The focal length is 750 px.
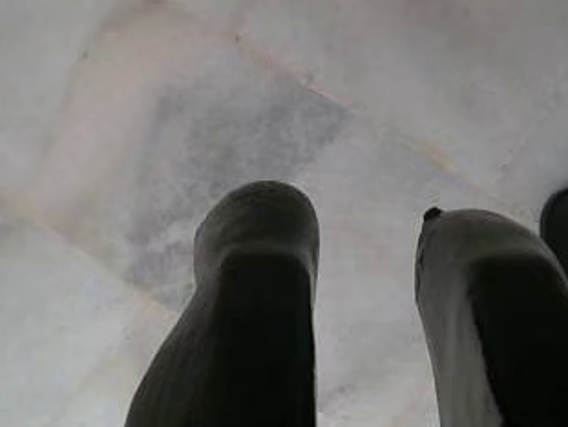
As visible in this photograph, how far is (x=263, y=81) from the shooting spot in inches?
26.62

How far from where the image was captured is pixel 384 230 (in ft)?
2.185

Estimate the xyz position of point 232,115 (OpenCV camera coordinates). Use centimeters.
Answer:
(-4.8, -9.2, 68.7)

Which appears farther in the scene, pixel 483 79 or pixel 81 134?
pixel 81 134

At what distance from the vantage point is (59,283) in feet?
2.463

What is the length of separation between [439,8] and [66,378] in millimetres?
509

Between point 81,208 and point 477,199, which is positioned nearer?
point 477,199

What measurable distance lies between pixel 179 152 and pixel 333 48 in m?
0.175

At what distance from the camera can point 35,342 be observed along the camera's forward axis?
76.5 cm

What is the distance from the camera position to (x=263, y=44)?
2.205ft

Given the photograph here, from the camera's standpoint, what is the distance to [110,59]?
0.710 m

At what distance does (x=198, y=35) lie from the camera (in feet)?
2.250

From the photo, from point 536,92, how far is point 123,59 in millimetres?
382

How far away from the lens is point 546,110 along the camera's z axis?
622 millimetres

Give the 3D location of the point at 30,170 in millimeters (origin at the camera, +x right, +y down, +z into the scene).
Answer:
(-255, -44, 745)

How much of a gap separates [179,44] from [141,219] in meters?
0.172

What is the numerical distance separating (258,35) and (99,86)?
0.546 feet

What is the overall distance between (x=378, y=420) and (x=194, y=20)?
0.405 metres

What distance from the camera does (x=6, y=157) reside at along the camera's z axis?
751 mm

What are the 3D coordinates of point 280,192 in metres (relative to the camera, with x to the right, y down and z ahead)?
(-0.001, -0.003, 0.105)

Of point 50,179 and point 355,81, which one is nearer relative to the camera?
point 355,81
